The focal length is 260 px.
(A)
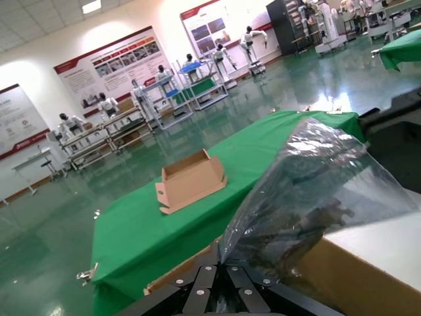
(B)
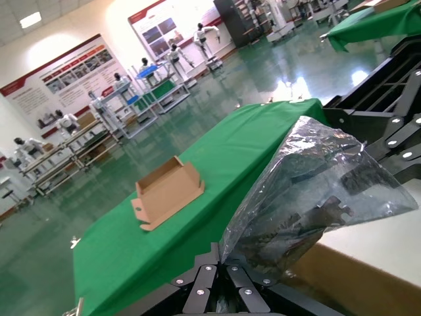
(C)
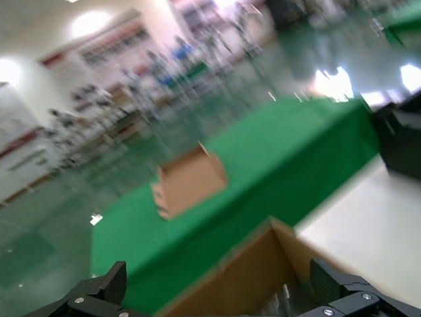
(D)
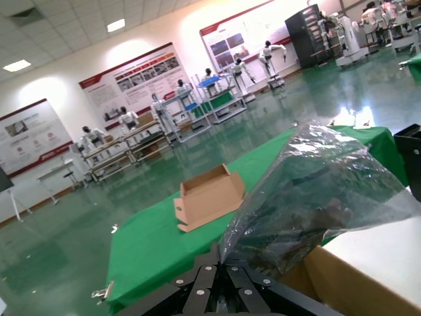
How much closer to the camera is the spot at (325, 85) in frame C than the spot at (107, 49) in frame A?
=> 395 centimeters
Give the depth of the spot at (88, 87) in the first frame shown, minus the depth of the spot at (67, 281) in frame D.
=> 482 centimeters
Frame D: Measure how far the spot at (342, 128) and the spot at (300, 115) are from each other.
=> 362 centimeters
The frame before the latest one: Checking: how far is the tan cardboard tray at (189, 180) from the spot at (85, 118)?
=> 643 centimeters
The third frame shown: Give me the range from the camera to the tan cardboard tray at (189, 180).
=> 109 centimeters
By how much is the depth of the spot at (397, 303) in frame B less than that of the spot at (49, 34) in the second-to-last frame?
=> 605 centimeters
